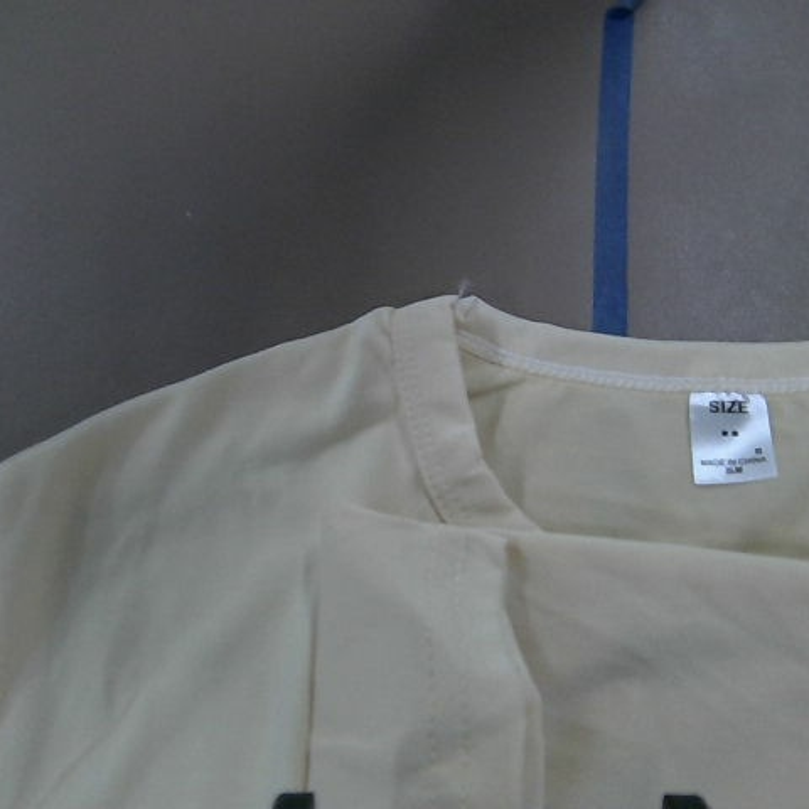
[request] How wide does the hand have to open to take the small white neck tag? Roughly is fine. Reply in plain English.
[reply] The span of the small white neck tag from edge to edge is 2cm.
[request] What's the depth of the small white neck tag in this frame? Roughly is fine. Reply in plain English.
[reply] The small white neck tag sits 21cm from the camera.
